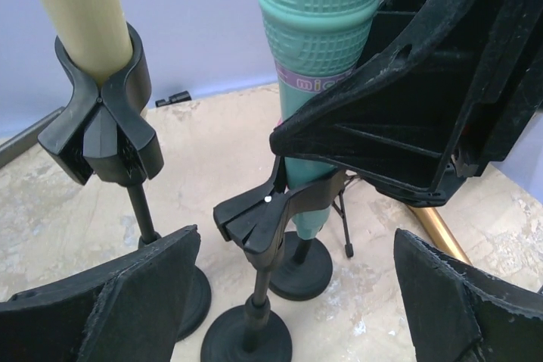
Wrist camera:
Input: In the camera image, which side of the gripper is the stand near (98,140) on: left or right?
Output: Left.
Input: Pretend the robot grabs the green microphone near (317,28) and brings it to the stand near (98,140). Does the gripper carry it left or right in the frame?
Output: Left.
Input: Does forward motion of 3 centimeters put the gripper's fingertips on the near side of the point level with the stand near (98,140)?
Output: Yes.
Input: With the green microphone near (317,28) as the reference, is the stand near (98,140) down or up on screen?
Output: Down.
Input: Which way does the green microphone near (317,28) need to move relative to the camera to reach the stand near (98,140), farther or closer?
Output: Farther.
